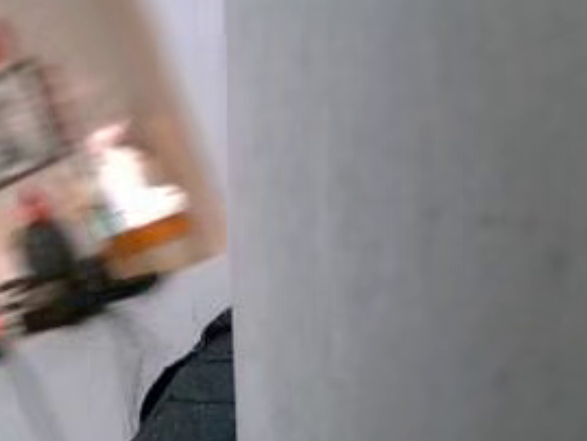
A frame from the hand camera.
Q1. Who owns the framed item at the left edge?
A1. The photo can't tell me who owns it.

Q2. If I drew a straight line from point (x=315, y=291) to the point at (x=500, y=245), how long would it be?
A2. Around 1.2 cm.

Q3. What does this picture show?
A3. A flat grey surface blocks most of the view, while the left side shows a blurred, tilted scene with a framed item, dark objects and a bright white and orange shape on a pale surface, plus something dark at the bottom.

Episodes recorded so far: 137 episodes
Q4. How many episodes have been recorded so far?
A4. So far, 137 episodes have been recorded.

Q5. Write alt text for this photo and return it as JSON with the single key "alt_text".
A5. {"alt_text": "A plain grey surface fills the right side of the view, with a blurry, tilted scene of assorted items on a pale surface at the left."}

